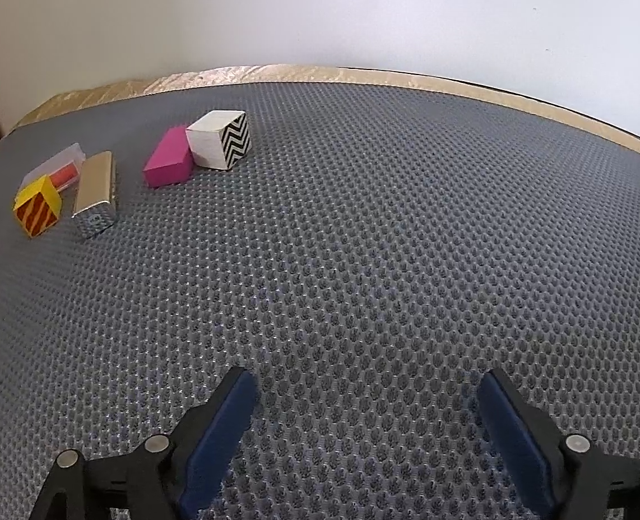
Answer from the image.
Checking: how far is the spot at pixel (355, 123) from my camera right now?
[A] 143 mm
[B] 274 mm
B
what is distance of the spot at pixel (282, 474) to the camera
[A] 72 mm
[B] 108 mm
[C] 48 mm
B
How far is the spot at pixel (467, 317) from me, looking through this camera?
[A] 475 mm
[B] 263 mm
[C] 146 mm
[D] 81 mm
C
is the spot at pixel (315, 468) closer than 60 mm to the camera
[A] No
[B] Yes
A
Which is the more distant of the spot at pixel (253, 77) and the spot at pixel (427, 452)?
[A] the spot at pixel (427, 452)
[B] the spot at pixel (253, 77)
B
